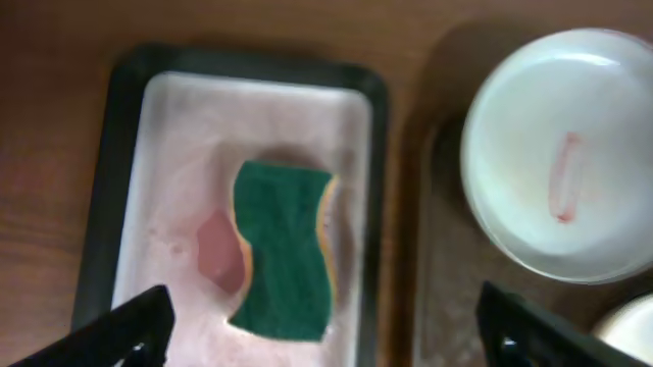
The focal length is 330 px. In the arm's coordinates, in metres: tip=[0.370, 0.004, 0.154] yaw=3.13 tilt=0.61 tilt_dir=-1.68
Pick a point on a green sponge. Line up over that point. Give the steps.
Green sponge: at (283, 250)
Spot straight below the gripper: (312, 262)
Error right in the picture ≈ -0.019 m
Error up in the picture ≈ 0.009 m
Picture right, in the arm's axes = (cos(yaw), sin(yaw)) = (cos(3.13), sin(3.13)) = (-1.000, 0.012)
Picture up, in the arm's axes = (-sin(yaw), cos(yaw)) = (-0.012, -1.000)
Move = error right × picture right + error up × picture up = -0.019 × (-1.000, 0.012) + 0.009 × (-0.012, -1.000) = (0.019, -0.009) m
Target = tip + move = (0.370, 0.004) + (0.019, -0.009) = (0.389, -0.005) m
Length of the move = √(0.019² + (-0.009)²) = 0.021 m
Lined up before the move (within 0.02 m)? 0.021 ≥ 0.02, so no
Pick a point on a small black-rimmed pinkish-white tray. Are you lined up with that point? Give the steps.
Small black-rimmed pinkish-white tray: at (122, 121)
Spot straight below the gripper: (312, 262)
Error right in the picture ≈ -0.141 m
Error up in the picture ≈ 0.100 m
Picture right, in the arm's axes = (cos(yaw), sin(yaw)) = (cos(3.13), sin(3.13)) = (-1.000, 0.012)
Picture up, in the arm's axes = (-sin(yaw), cos(yaw)) = (-0.012, -1.000)
Move = error right × picture right + error up × picture up = -0.141 × (-1.000, 0.012) + 0.100 × (-0.012, -1.000) = (0.140, -0.102) m
Target = tip + move = (0.370, 0.004) + (0.140, -0.102) = (0.510, -0.098) m
Length of the move = √(0.140² + (-0.102)²) = 0.173 m
Lined up (within 0.02 m)? 0.173 ≥ 0.02, so no
